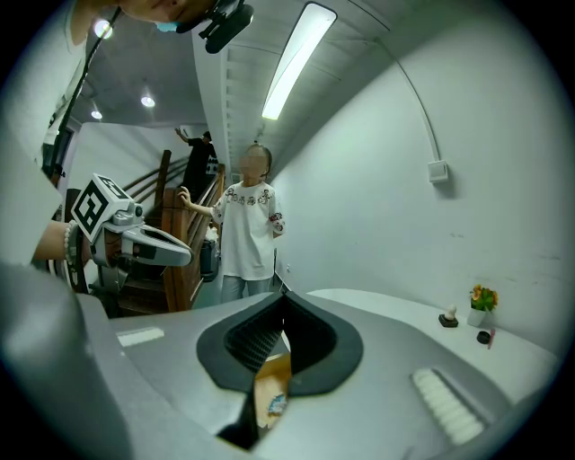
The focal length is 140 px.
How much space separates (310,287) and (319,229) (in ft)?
2.12

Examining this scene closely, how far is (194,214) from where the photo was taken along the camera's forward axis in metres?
1.32

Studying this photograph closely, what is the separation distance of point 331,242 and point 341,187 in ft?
1.55

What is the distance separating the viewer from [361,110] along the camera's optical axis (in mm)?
792

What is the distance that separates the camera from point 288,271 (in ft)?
6.58

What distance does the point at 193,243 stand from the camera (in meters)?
1.42

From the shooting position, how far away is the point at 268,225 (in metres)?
0.94

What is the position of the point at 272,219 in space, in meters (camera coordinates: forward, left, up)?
(0.930, 0.098, 0.044)

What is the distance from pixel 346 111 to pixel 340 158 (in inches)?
18.22

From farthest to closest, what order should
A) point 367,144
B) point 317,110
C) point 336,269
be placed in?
point 317,110 > point 336,269 > point 367,144

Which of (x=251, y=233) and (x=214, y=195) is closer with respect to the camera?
(x=251, y=233)

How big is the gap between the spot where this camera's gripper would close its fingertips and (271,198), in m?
0.86

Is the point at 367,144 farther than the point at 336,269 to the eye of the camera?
No

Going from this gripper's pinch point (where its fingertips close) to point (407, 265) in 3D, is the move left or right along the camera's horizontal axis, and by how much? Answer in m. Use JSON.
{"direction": "right", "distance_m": 0.614}

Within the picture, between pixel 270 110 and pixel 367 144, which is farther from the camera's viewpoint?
pixel 270 110

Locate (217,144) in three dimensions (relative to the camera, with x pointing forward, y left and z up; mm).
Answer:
(2014, 1201, 1424)

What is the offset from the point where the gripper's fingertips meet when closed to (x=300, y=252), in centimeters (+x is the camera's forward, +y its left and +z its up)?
(159.2, -17.9, -28.8)

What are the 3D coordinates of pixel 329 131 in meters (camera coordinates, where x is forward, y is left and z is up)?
(1.216, -0.439, 0.980)

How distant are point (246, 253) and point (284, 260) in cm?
139.4

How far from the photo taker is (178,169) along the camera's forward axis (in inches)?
124.32

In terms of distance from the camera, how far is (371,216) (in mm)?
784

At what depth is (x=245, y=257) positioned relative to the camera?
0.89 metres

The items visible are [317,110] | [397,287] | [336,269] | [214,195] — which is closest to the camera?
[397,287]

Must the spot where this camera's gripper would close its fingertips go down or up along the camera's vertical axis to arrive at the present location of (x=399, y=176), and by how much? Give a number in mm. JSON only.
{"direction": "up", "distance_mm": 325}

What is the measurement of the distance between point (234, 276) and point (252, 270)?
0.14m

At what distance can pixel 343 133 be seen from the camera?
1.02 metres

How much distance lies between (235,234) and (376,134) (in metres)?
1.18
